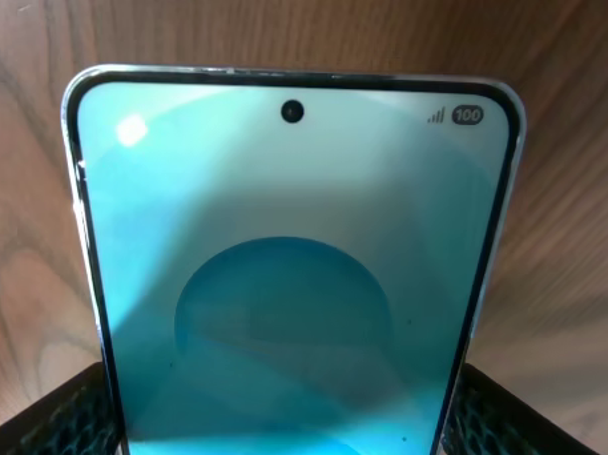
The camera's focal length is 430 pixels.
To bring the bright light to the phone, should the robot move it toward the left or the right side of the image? right
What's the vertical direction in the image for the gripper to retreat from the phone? down
